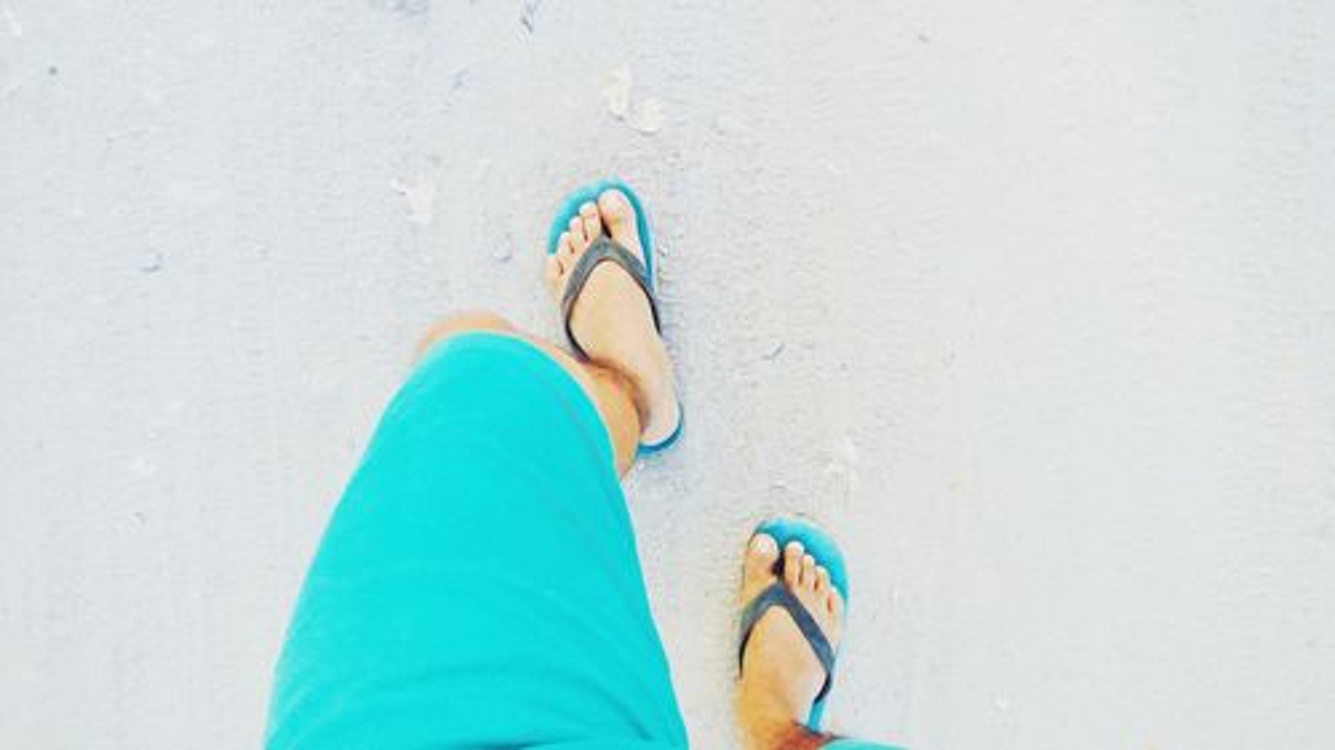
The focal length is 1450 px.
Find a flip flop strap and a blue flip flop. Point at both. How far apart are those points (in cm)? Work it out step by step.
Flip flop strap: at (586, 273), depth ≈ 144.0 cm
Blue flip flop: at (615, 257), depth ≈ 143.3 cm
Difference in the image plane ≈ 3.3 cm
Depth difference = 144.0 − 143.3 = 0.7 cm
Distance = √(difference in the image plane² + depth difference²) = √(3.3² + 0.7²) = 3.4 cm
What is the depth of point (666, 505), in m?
1.471
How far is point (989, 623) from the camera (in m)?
1.444
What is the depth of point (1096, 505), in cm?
143.2
